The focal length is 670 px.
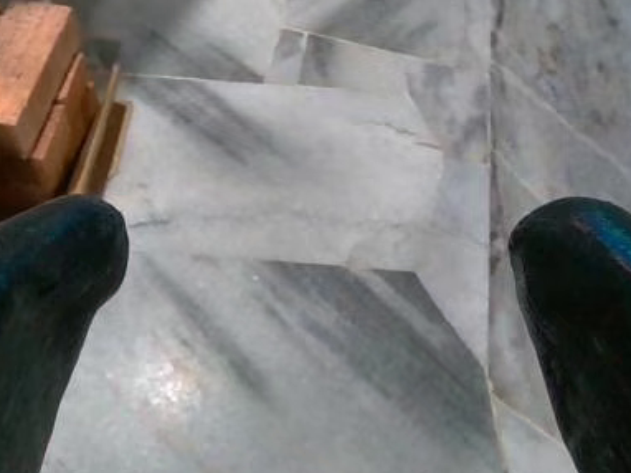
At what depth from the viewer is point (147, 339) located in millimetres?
805

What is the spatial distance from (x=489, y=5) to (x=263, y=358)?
2.433 feet

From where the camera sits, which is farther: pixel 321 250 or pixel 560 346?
pixel 321 250

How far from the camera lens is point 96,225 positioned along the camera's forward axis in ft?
0.30

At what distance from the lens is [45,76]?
0.77 meters

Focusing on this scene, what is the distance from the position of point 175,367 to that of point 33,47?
425 mm

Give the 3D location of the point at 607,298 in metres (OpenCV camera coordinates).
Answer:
(0.034, 0.007, 0.082)

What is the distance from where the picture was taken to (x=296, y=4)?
1.11 metres

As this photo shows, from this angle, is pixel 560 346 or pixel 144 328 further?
pixel 144 328

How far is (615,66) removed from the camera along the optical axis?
111.6 centimetres

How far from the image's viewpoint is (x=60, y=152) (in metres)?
0.82

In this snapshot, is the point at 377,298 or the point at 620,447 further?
the point at 377,298

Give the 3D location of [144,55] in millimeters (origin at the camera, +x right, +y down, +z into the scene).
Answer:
(-269, -285, 1021)

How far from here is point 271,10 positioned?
110.0cm

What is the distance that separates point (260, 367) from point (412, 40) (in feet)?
1.99

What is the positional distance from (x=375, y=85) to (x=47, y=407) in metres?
1.00

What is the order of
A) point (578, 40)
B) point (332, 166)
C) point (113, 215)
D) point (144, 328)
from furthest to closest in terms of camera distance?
point (578, 40) → point (332, 166) → point (144, 328) → point (113, 215)

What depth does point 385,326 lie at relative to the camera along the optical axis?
851 mm

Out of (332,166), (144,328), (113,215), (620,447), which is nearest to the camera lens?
(620,447)

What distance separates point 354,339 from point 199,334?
191 millimetres

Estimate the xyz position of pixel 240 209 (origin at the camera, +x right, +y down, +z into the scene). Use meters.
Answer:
(-0.103, -0.037, 0.905)

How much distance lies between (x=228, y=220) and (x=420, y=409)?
33.8 centimetres

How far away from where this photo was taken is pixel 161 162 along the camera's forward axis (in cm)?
92.6
